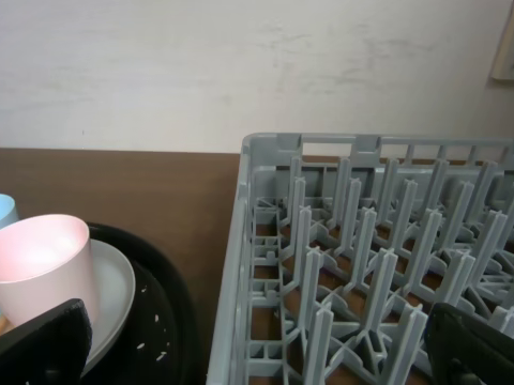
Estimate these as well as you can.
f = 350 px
Input: Cropping away the half of the image without the pink cup, which half would be kept, left or right?
a) left
b) right
Output: a
Input: A person stands in front of the camera, facing it. Which of their hands, left or right, is farther from the pink cup?
a) left
b) right
Output: a
Input: Moving the pale plate @ (114,272) which way, right or left, would make it more off-centre in the picture?
a) left
b) right
Output: a
